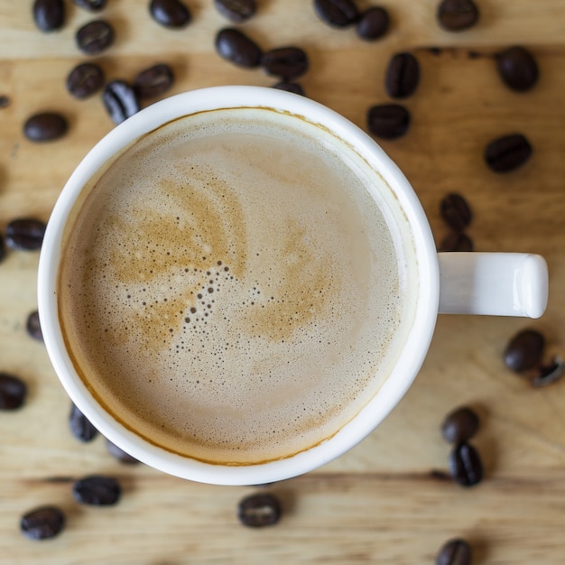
the depth at the white ceramic cup at pixel (435, 285)?
Answer: About 8.8 inches
how far is the spot at (106, 306) from the spot at (531, 440) in real life
Answer: About 4.8 inches
Between the spot at (388, 238) and the cup handle at pixel (493, 283), how far is it?
Answer: About 1.1 inches
The coffee bean at pixel (507, 152) or the cup handle at pixel (493, 283), which one's closer?
Answer: The cup handle
Estimate how far from the lens the spot at (48, 115) is.
Answer: About 10.8 inches
